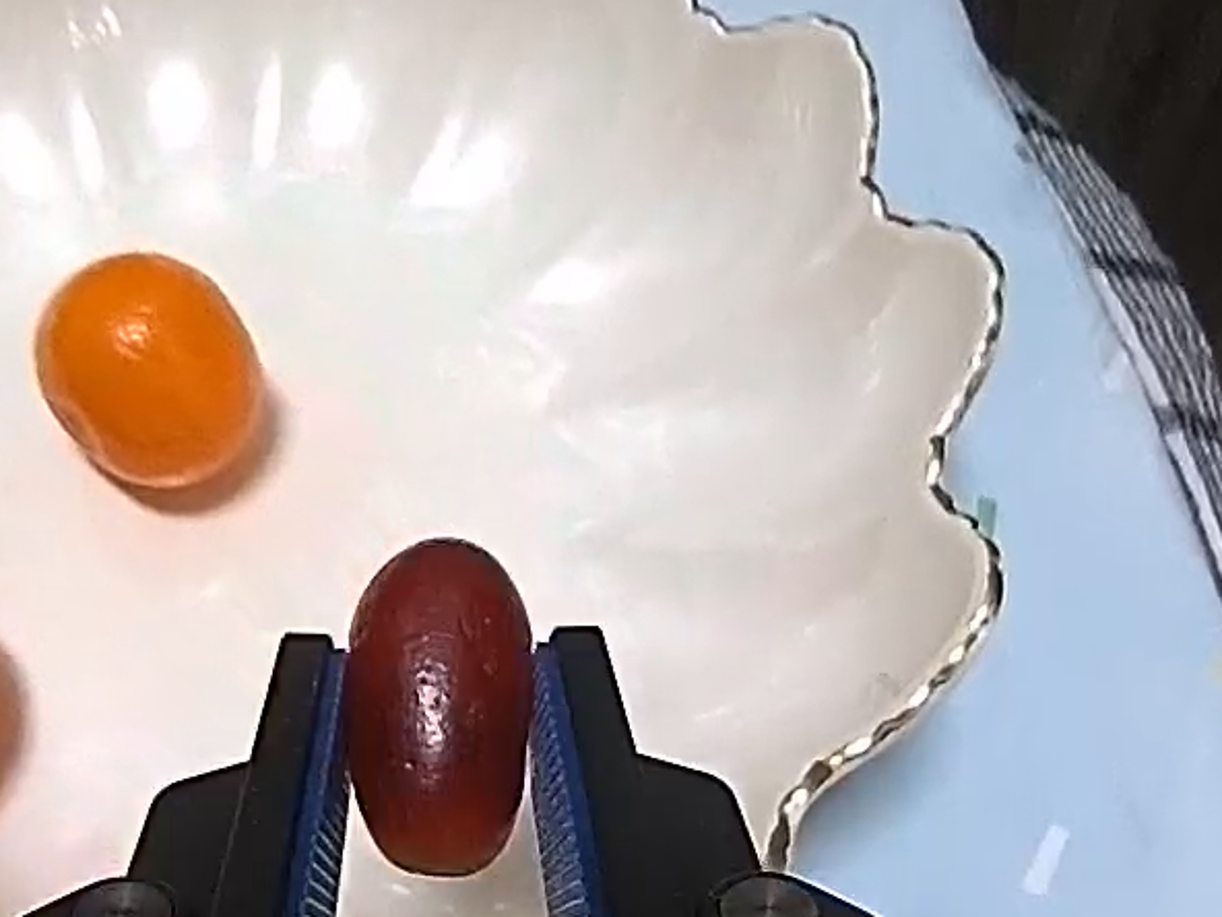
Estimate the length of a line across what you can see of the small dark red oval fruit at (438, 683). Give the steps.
Actual size ≈ 3.2 cm
Edges: (438, 540), (438, 874)
Apparent size = 874 - 540 = 334 px
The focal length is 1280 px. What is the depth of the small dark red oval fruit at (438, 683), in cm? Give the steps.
Depth = focal length × actual size / apparent size = 1280 × 3.2 / 334 = 12.3 cm
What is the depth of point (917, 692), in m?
0.150
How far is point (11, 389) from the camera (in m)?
0.266
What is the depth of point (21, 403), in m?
0.263
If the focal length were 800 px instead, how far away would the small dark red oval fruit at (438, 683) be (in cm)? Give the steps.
Depth = focal length × actual size / apparent size = 800 × 3.2 / 334 = 7.7 cm
